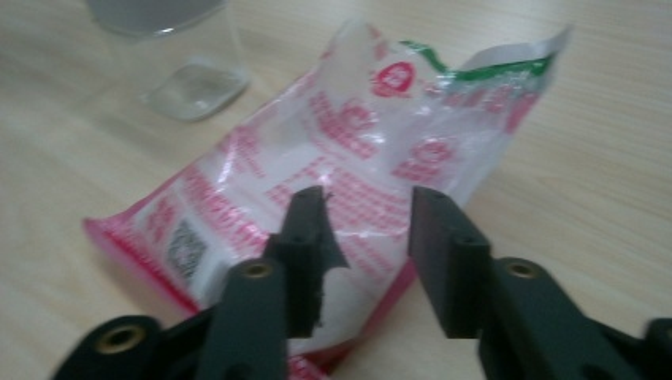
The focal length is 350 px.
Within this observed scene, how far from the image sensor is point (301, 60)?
11.85 inches

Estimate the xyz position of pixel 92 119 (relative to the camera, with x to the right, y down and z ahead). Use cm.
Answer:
(-18.3, -5.3, 25.7)

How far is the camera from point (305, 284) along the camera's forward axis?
0.073 metres

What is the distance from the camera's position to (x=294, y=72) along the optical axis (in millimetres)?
290

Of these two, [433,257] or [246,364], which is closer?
[246,364]

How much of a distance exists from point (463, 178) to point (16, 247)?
0.771 ft

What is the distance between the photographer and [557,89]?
0.872 feet

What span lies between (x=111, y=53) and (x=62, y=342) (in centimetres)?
27.3

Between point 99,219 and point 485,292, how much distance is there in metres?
0.201

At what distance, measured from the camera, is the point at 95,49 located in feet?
1.068

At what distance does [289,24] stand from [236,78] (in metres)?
0.125

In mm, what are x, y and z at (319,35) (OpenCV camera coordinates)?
(-16, -148, 330)

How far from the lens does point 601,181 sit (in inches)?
8.14

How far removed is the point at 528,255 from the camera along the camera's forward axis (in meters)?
0.177

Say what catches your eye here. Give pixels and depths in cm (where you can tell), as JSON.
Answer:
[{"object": "bag", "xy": [349, 167]}, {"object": "jar", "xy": [190, 87], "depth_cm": 23.1}]

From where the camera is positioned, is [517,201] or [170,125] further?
[170,125]

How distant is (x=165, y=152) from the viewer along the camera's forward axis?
0.232m

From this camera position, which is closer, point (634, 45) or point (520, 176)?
point (520, 176)
